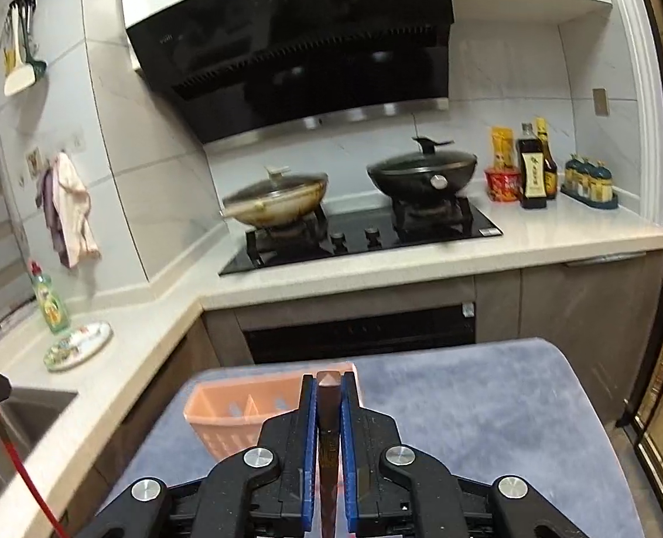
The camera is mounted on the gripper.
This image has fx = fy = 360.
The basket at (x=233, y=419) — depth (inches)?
Approx. 13 inches.
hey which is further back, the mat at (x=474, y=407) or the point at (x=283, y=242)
The point at (x=283, y=242).
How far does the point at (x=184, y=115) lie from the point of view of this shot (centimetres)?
Approx. 110 centimetres.
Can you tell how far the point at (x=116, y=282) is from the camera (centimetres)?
Approx. 89 centimetres.
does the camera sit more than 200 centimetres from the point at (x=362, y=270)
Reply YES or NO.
NO.
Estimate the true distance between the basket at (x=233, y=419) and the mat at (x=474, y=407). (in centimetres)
Approx. 32 centimetres.
